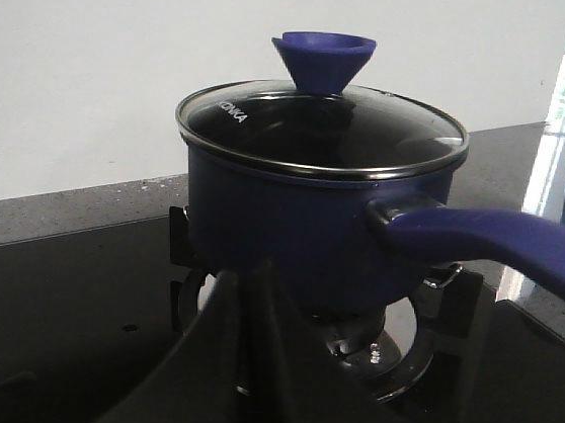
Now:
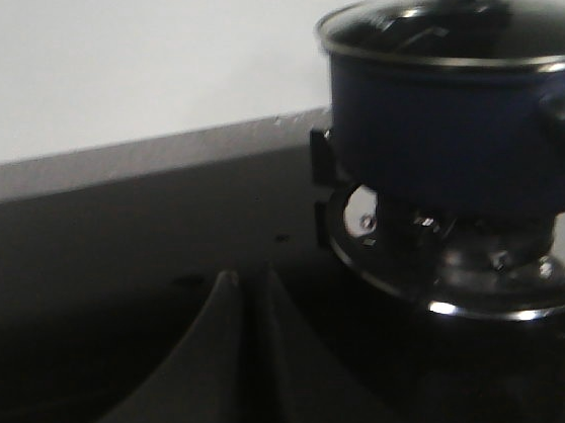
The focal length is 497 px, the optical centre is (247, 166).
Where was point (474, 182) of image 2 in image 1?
[309, 281]
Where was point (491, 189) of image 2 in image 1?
[324, 288]
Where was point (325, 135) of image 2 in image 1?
[184, 212]
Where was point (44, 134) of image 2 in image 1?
out of view
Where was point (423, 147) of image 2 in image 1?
[265, 246]
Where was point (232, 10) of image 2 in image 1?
[99, 75]
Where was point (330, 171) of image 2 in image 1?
[188, 250]
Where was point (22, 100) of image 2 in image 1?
out of view
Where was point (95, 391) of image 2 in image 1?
out of view
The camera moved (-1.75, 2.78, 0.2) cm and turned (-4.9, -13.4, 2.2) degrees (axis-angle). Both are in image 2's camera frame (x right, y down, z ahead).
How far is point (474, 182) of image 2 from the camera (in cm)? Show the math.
Match in image 1: (309, 281)
Lens distortion: small
Without the rotation = (309, 281) rotated by (4.9, 13.4, -2.2) degrees = (435, 237)
Disparity in y = 237 - 182 = 55 px
Pixels from centre = 237 - 166 = 71 px
Depth = (focal length * move down - pixels from centre * move ahead) / disparity = (497 * 2.78 - 71 * 0.2) / 55 = (1381.66 - 14.2) / 55 = 1367.46 / 55 = 24.9 cm
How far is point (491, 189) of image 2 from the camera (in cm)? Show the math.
Match in image 1: (324, 288)
Lens distortion: small
Without the rotation = (324, 288) rotated by (4.9, 13.4, -2.2) degrees = (452, 245)
Disparity in y = 245 - 189 = 56 px
Pixels from centre = 245 - 166 = 79 px
Depth = (focal length * move down - pixels from centre * move ahead) / disparity = (497 * 2.78 - 79 * 0.2) / 56 = (1381.66 - 15.8) / 56 = 1365.86 / 56 = 24.4 cm
